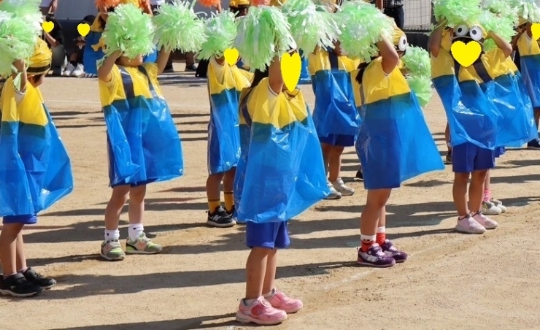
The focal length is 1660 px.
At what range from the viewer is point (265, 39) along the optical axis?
8.78 meters

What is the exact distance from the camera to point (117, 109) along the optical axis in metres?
11.3

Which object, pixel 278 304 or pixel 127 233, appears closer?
pixel 278 304

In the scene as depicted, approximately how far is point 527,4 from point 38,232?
5.00m

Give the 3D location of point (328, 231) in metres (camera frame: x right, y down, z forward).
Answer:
(0.46, 0.52, 13.05)

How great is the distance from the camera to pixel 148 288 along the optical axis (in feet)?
34.7

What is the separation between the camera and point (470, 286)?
10272mm

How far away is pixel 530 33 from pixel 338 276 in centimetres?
615

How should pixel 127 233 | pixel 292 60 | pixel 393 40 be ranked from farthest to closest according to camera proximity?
1. pixel 127 233
2. pixel 393 40
3. pixel 292 60

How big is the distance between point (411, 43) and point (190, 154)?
1154 cm

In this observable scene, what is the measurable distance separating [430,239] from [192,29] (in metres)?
2.45

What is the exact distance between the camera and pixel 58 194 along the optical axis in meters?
10.5

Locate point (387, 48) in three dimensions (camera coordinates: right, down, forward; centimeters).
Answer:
(76, -75, 1066)

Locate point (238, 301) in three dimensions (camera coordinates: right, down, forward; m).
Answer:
(-0.19, 0.83, 10.08)

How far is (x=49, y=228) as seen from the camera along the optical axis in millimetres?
13397

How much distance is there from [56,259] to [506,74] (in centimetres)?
380

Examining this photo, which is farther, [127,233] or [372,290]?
[127,233]

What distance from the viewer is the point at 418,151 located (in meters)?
11.1

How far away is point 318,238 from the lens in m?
12.7

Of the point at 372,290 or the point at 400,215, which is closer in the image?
the point at 372,290

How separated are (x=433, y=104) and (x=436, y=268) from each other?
13532mm

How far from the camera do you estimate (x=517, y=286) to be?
10252 mm

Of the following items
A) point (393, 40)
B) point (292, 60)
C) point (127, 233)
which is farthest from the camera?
point (127, 233)
